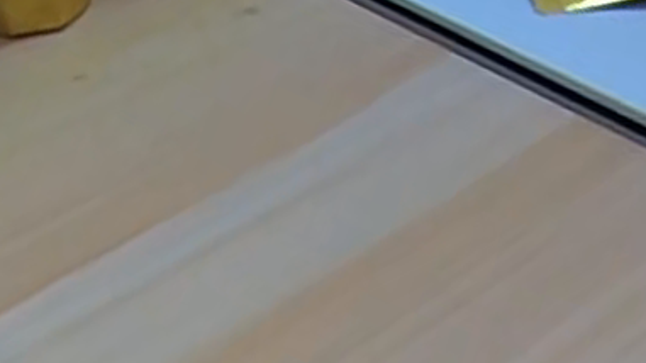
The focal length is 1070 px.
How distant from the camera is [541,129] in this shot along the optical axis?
37.7 cm

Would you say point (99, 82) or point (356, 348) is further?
point (99, 82)

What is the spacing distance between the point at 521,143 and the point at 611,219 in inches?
1.74

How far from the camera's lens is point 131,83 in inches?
15.80

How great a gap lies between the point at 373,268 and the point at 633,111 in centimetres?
11.2

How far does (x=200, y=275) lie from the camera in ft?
1.052

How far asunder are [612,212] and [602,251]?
0.062ft

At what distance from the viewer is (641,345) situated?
0.991 ft

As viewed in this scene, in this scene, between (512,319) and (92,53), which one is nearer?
(512,319)

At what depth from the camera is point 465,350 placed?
304 mm

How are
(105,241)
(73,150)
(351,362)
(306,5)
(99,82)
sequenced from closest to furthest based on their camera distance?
(351,362), (105,241), (73,150), (99,82), (306,5)

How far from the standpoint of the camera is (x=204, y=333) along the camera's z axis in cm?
30.1

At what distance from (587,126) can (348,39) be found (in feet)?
0.329

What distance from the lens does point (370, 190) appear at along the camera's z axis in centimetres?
35.6

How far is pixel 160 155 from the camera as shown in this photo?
367 mm

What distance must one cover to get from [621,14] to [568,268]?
0.135 m

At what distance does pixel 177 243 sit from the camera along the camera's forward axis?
331 mm

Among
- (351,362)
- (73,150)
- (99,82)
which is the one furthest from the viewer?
(99,82)

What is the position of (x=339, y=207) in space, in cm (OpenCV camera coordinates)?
(0.5, 0.8, 34.7)

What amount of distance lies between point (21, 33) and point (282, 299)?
0.185 m

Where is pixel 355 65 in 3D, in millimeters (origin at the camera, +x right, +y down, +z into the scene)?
(12, -45, 413)

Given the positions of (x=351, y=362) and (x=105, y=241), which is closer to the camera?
(x=351, y=362)

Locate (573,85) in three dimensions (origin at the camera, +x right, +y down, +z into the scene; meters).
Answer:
(0.086, -0.034, 0.385)
